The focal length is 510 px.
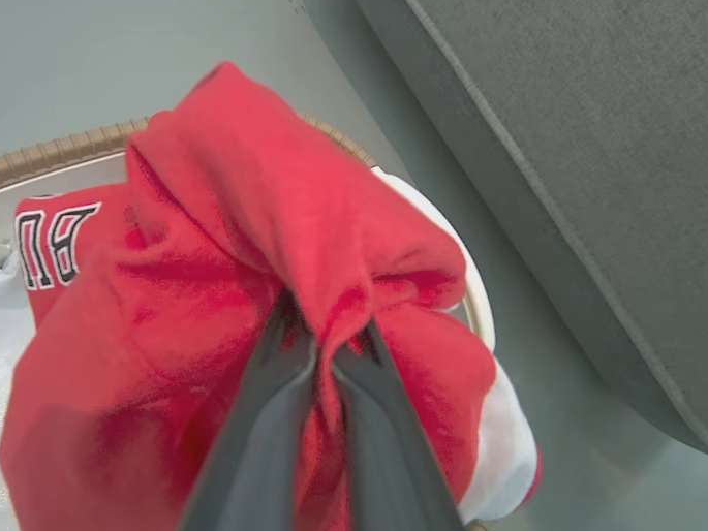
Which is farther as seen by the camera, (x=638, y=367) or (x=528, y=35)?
(x=638, y=367)

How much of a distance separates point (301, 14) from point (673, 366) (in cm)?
41.5

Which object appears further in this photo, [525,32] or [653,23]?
[525,32]

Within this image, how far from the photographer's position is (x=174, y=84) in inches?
15.53

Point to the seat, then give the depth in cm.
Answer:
[676, 166], 28.4 cm

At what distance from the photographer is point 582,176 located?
0.33m

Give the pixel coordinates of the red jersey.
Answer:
[140, 394]

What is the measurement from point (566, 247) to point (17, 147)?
0.39 metres

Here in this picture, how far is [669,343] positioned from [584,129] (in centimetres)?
14.6

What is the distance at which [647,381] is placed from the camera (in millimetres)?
369

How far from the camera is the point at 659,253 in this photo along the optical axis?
0.31 m

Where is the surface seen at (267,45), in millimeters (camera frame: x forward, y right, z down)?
(443, -77, -197)

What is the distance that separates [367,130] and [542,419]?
11.58 inches

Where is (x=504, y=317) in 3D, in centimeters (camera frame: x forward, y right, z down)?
(45.8, 13.2, 4.5)

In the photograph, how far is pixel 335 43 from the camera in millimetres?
477

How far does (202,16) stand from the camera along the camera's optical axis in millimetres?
425

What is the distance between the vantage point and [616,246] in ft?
1.08

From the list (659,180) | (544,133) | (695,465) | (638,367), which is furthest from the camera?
(695,465)

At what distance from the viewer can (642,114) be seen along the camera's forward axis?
285 millimetres
